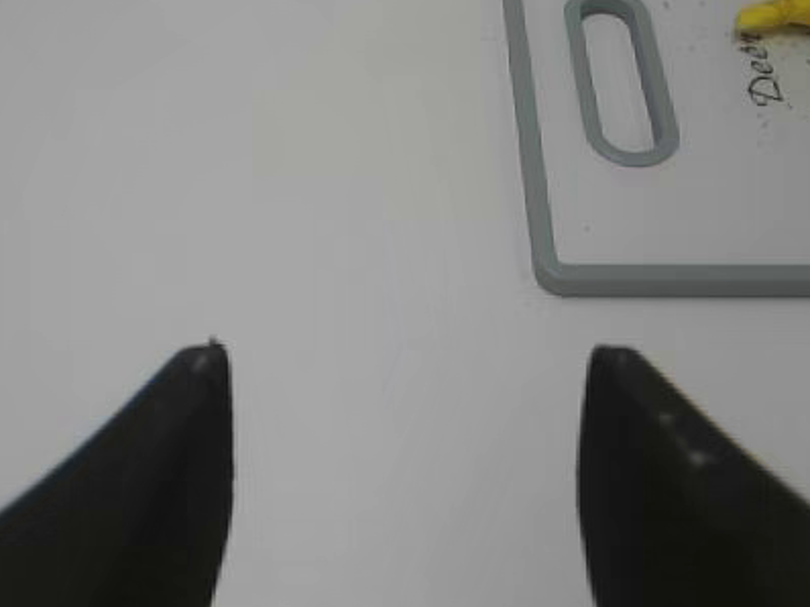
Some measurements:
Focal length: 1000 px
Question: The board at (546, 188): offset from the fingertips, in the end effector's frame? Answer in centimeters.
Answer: In the end effector's own frame, reaching the board at (546, 188) takes a move of 6.1 centimeters to the right, 8.4 centimeters down and 28.2 centimeters forward.

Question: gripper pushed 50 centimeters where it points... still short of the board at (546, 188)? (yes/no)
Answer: No.

